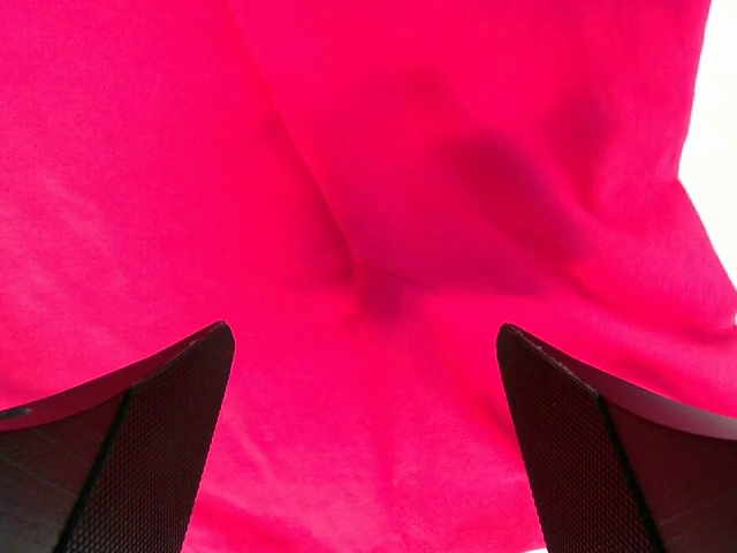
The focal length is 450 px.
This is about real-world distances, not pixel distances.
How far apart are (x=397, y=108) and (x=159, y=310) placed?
0.374 feet

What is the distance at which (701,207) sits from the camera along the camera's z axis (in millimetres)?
187

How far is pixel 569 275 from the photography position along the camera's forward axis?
0.183 meters

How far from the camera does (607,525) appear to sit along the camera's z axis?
8.1 cm

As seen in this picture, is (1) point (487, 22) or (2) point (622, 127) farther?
(2) point (622, 127)

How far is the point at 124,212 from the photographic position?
15.2 cm

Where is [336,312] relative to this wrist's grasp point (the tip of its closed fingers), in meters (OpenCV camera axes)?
(-0.011, -0.003, 0.033)

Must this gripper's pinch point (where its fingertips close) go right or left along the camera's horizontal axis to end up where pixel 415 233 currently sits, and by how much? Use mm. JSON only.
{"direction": "right", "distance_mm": 20}

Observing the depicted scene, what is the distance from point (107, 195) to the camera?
14.9 cm

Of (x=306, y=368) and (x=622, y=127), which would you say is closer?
(x=622, y=127)

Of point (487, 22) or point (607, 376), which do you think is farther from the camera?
point (487, 22)

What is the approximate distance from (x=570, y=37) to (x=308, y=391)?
16.7 centimetres

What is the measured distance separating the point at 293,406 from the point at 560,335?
0.121 metres

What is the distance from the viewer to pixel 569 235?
0.580ft

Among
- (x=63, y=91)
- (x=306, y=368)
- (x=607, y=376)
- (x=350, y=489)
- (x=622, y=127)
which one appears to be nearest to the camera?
(x=607, y=376)

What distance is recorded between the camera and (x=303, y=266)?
171 millimetres

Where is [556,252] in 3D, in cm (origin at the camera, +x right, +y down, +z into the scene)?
(7.5, -0.9, 18.0)

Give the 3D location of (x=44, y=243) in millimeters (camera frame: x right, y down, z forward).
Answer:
(-111, -11, 153)

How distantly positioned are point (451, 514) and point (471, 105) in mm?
190

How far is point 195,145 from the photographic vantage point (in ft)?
0.479

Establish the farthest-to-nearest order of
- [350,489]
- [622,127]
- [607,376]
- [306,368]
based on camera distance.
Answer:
[350,489]
[306,368]
[622,127]
[607,376]

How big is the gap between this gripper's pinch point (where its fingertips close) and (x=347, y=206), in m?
0.045

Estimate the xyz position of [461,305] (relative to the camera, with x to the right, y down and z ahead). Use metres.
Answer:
(0.038, 0.012, 0.187)

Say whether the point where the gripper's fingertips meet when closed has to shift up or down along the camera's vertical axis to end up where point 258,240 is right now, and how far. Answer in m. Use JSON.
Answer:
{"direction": "up", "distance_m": 0.031}

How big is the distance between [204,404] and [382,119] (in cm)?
10.5

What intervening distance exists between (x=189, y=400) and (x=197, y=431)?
0.44 inches

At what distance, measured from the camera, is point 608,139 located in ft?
0.539
